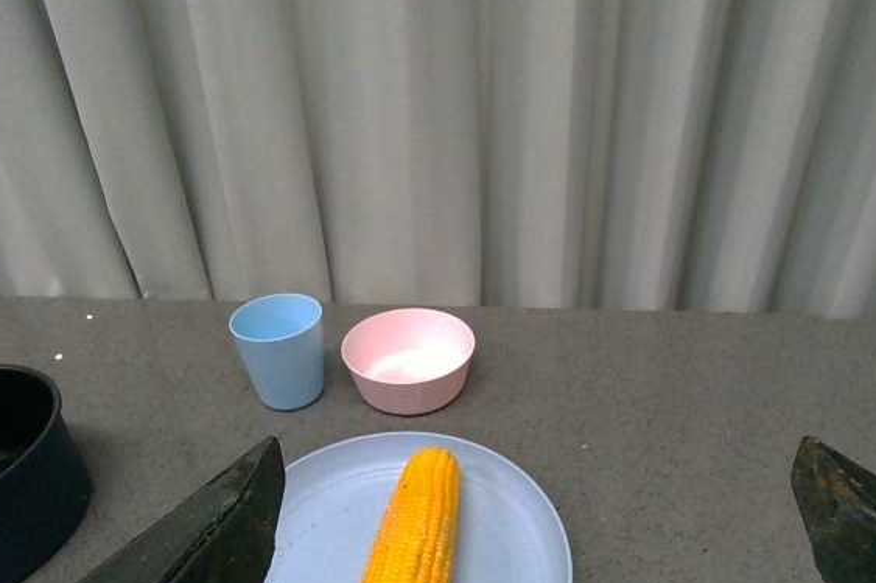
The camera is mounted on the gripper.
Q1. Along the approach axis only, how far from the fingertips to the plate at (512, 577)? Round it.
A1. 18cm

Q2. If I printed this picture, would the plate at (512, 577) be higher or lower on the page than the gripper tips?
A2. lower

